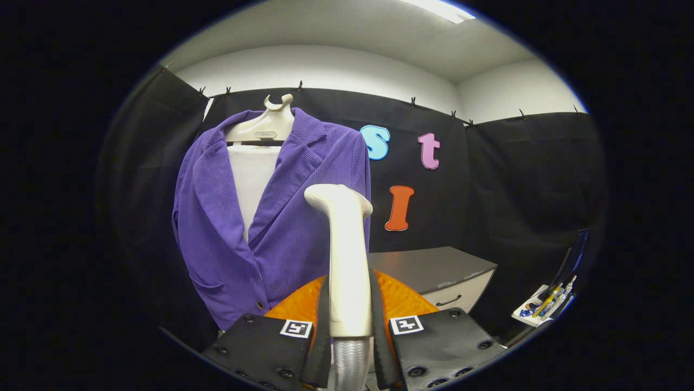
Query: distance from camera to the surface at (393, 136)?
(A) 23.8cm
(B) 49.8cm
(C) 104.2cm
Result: C
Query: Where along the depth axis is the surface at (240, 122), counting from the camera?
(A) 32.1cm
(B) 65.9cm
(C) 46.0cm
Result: A
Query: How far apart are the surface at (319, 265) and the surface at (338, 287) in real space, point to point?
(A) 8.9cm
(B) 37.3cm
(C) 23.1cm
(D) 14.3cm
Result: C
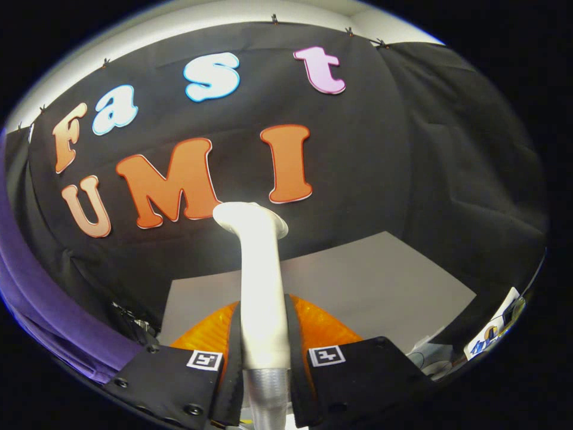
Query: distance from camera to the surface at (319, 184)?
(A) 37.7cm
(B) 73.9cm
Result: B
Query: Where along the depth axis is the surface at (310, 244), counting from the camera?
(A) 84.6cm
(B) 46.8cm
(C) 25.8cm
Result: A
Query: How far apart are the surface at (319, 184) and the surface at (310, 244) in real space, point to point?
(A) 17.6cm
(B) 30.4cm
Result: B
